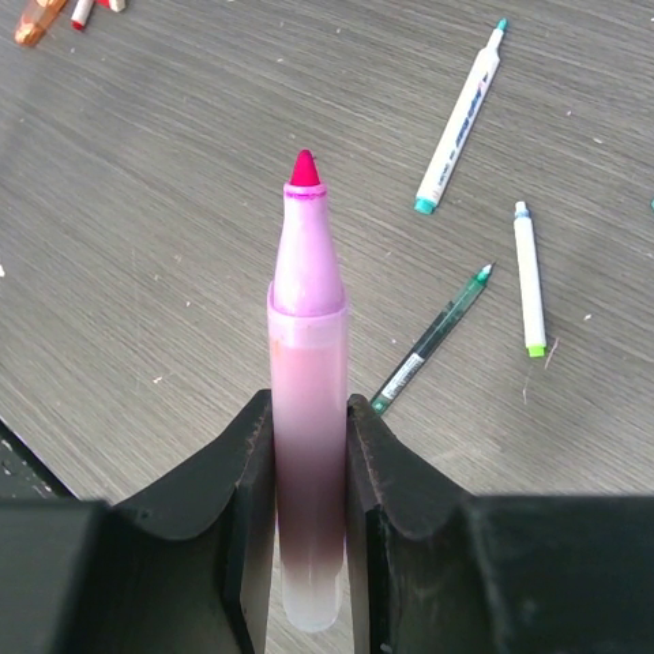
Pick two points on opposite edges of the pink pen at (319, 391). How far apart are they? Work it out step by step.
Actual span ≈ 1.4 cm
Opposite edges: (271, 391), (346, 391)
Span in the image = 346 - 271 = 75 px
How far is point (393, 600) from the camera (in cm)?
7.0
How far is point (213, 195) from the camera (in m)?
0.400
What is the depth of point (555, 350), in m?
0.304
